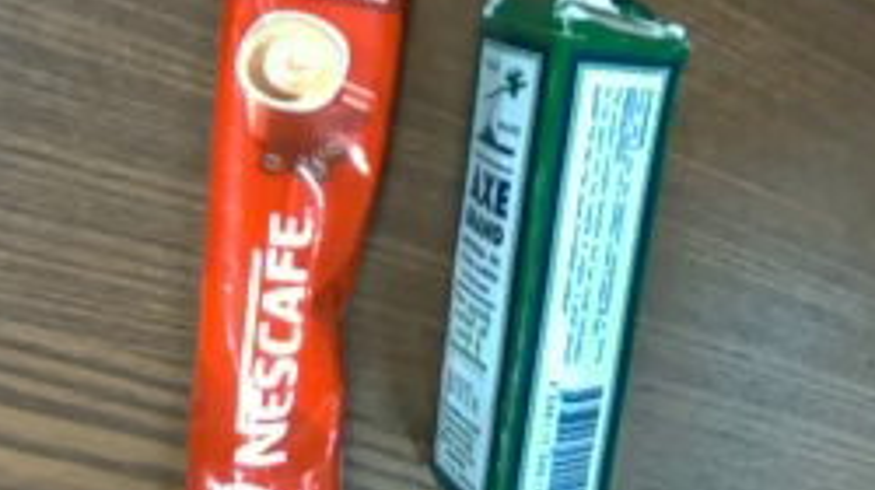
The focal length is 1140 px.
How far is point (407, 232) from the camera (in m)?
0.219
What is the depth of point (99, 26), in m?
0.187
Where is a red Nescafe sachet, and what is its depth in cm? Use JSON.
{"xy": [288, 169], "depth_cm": 19.7}
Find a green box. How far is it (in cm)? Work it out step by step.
Location: (547, 278)
Endpoints: (457, 249), (645, 271)
Apparent size = sqrt((645 - 457)^2 + (271 - 249)^2) = 189 px
Real size ≈ 3.5 cm
Distance = focal length * real size / apparent size = 1140 * 3.5 / 189 = 21.1 cm
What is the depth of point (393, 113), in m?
0.210
